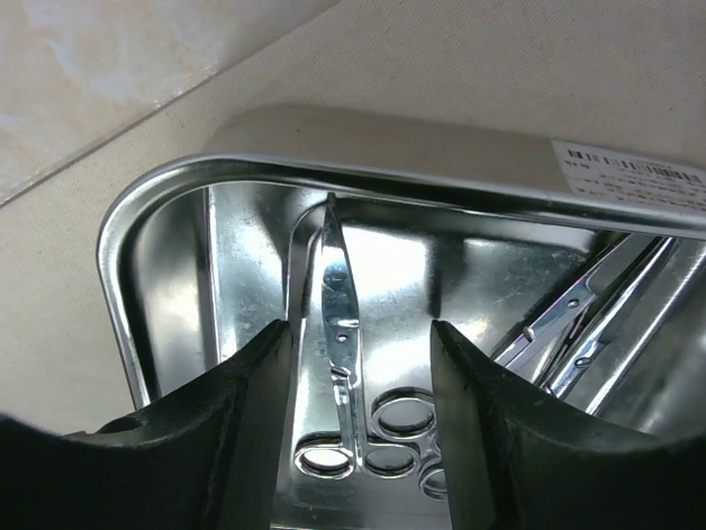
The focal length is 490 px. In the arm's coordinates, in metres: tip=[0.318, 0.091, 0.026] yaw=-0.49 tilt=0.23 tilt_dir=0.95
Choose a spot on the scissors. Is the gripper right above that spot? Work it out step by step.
Scissors: pixel (346, 450)
Going straight down, the gripper lands at: (359, 326)
Gap right in the image ≈ -0.005 m
Gap up in the image ≈ -0.075 m
Image right, in the arm's axes = (cos(yaw), sin(yaw)) = (cos(-0.49), sin(-0.49)) = (0.882, -0.471)
Image up, in the arm's axes = (-sin(yaw), cos(yaw)) = (0.471, 0.882)
Move = gap right × image right + gap up × image up = -0.005 × (0.882, -0.471) + (-0.075) × (0.471, 0.882) = (-0.040, -0.064) m
Goal = tip + move = (0.318, 0.091) + (-0.040, -0.064) = (0.278, 0.027) m
Length of the move = √((-0.040)² + (-0.064)²) = 0.075 m
Lined up (within 0.02 m)? 0.075 ≥ 0.02, so no
